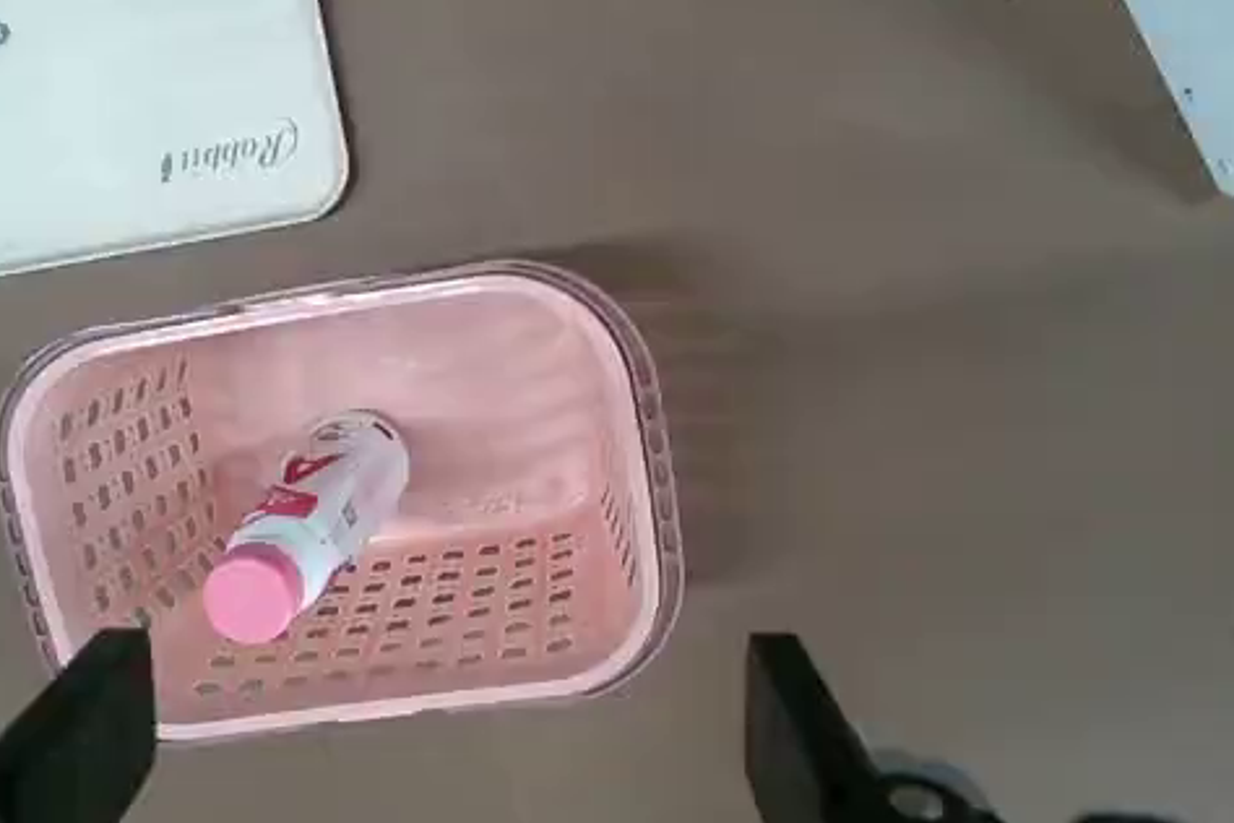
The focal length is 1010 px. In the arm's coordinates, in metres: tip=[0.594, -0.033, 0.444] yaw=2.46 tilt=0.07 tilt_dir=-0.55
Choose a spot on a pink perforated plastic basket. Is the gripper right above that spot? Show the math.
Pink perforated plastic basket: at (623, 433)
Going straight down, the gripper lands at: (559, 302)
Error right in the picture ~ 0.033 m
Error up in the picture ~ -0.035 m
Picture right, in the arm's axes = (cos(yaw), sin(yaw)) = (cos(2.46), sin(2.46)) = (-0.777, 0.630)
Picture up, in the arm's axes = (-sin(yaw), cos(yaw)) = (-0.630, -0.777)
Move = error right * picture right + error up * picture up = 0.033 * (-0.777, 0.630) + (-0.035) * (-0.630, -0.777) = (-0.004, 0.048) m
Goal = tip + move = (0.594, -0.033) + (-0.004, 0.048) = (0.590, 0.015) m
Distance to move = sqrt((-0.004)**2 + 0.048**2) = 0.048 m
Lined up (within 0.02 m)? 0.048 >= 0.02, so no
